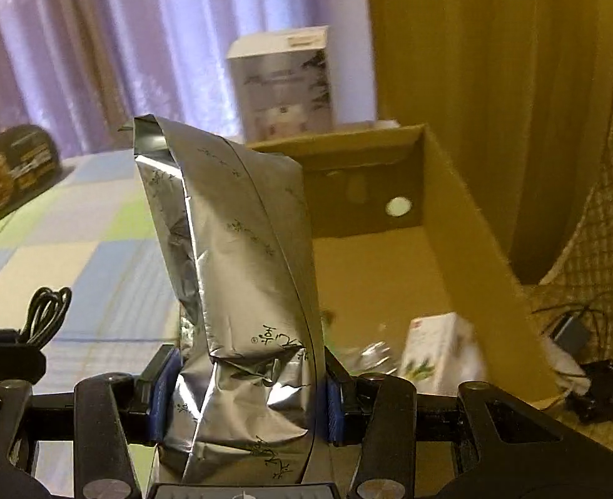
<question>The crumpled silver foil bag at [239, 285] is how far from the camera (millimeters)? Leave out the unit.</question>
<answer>104</answer>
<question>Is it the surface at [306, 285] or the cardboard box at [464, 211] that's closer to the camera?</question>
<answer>surface at [306, 285]</answer>
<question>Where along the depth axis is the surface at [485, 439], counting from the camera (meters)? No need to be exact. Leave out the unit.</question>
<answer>0.07</answer>
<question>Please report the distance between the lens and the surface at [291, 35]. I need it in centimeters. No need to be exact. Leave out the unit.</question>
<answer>61</answer>
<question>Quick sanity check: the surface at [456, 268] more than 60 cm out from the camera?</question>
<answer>no</answer>
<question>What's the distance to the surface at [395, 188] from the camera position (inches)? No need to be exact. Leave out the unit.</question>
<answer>20</answer>
